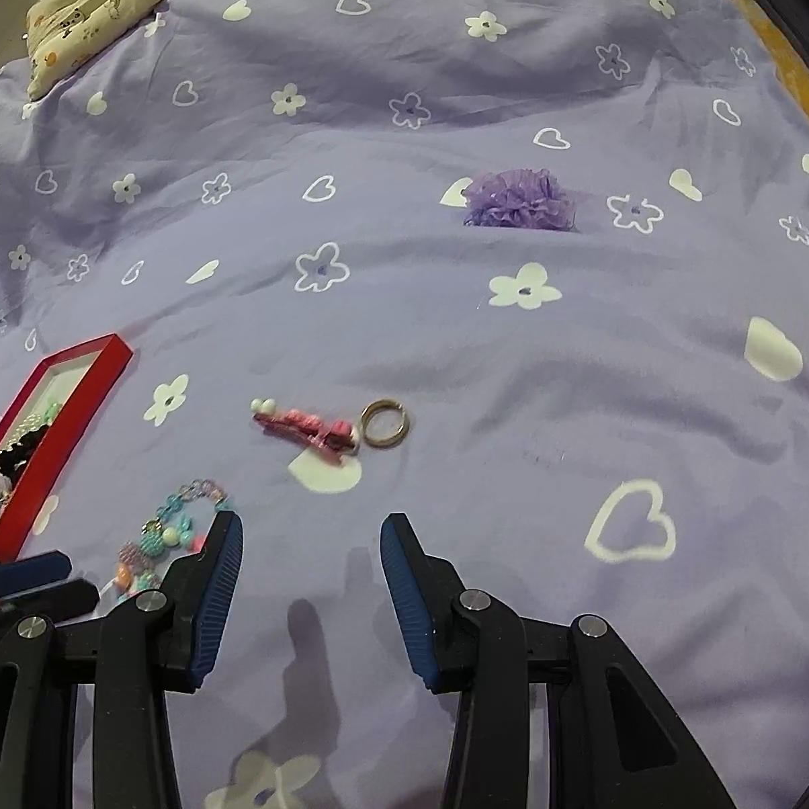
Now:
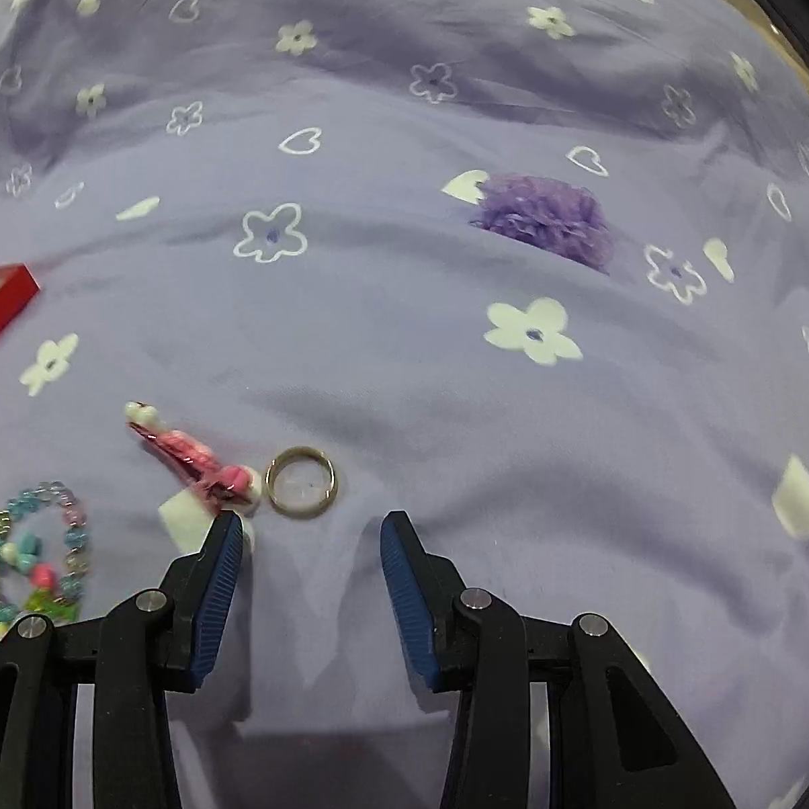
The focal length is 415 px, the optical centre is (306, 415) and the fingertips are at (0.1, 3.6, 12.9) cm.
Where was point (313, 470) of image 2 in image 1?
[391, 415]
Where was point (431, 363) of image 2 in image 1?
[455, 328]
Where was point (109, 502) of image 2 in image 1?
[246, 475]
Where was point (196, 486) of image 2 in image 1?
[315, 440]
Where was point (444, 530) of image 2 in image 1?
[486, 428]
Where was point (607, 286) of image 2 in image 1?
[574, 241]
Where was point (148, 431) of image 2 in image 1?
[271, 415]
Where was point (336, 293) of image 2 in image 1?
[380, 299]
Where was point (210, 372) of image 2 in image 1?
[304, 371]
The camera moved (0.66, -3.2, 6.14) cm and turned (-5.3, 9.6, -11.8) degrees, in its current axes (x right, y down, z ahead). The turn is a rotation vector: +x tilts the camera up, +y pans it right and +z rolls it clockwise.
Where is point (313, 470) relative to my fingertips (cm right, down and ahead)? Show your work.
In image 1: (391, 415)
Lens distortion: small
With the camera's turn undone = (391, 415) rotated by (5.3, -9.6, 11.8) degrees = (323, 387)
Shift in y = 387 − 470 = -83 px
Pixels from centre = 387 − 415 = -28 px
Depth = (focal length × move down − pixels from centre × move ahead) ÷ shift = (415 × (-3.2) − (-28) × 6.14) ÷ (-83) = (-1328 − (-171.92)) ÷ (-83) = -1156.08 ÷ (-83) = 13.9 cm
Right of the camera = (x − centre x) × depth ÷ focal length = (313 − 306) × 13.9 ÷ 415 = 0.2 cm
Down from the camera = (y − centre y) × depth ÷ focal length = (470 − 415) × 13.9 ÷ 415 = 1.8 cm
Offset = (right, down, depth) − fingertips = (0.2, 1.8, 13.9) − (0.1, 3.6, 12.9) = (0.1, -1.8, 1.0) cm
If I closed now, would that point be between the fingertips? maybe
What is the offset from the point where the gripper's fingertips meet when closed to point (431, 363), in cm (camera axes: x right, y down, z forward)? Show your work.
In image 1: (455, 328)
Lens distortion: small
With the camera's turn undone = (455, 328) rotated by (5.3, -9.6, 11.8) degrees = (401, 317)
Shift in y = 317 − 363 = -46 px
Pixels from centre = 317 − 415 = -98 px
Depth = (focal length × move down − pixels from centre × move ahead) ÷ shift = (415 × (-3.2) − (-98) × 6.14) ÷ (-46) = (-1328 − (-601.72)) ÷ (-46) = -726.28 ÷ (-46) = 15.8 cm
Right of the camera ≈ 5.0 cm
Down from the camera ≈ -2.0 cm
Offset = (right, down, depth) − fingertips = (5.0, -2.0, 15.8) − (0.1, 3.6, 12.9) = (4.9, -5.6, 2.9) cm
If I closed now, would that point be between the fingertips? no
